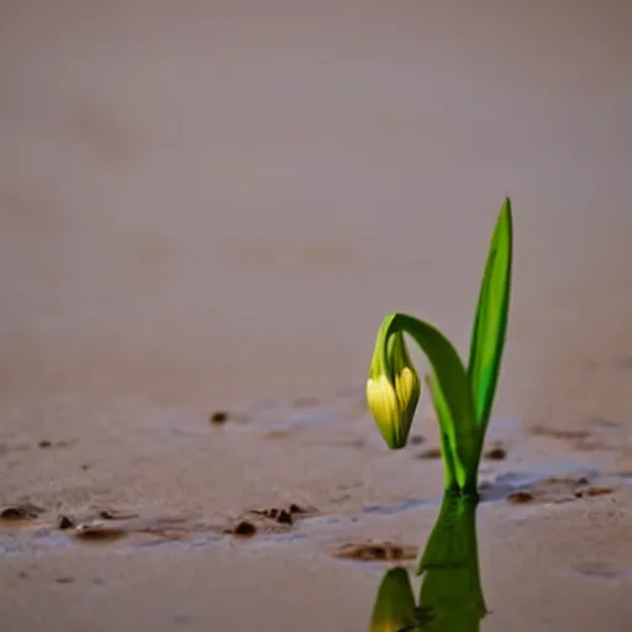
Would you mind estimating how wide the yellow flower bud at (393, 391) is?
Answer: 0.4 inches.
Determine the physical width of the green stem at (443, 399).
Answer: 0.3 inches.
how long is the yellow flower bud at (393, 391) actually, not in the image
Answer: 0.8 inches.
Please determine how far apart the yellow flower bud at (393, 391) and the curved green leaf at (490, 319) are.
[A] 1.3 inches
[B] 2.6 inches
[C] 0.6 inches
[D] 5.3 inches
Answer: A
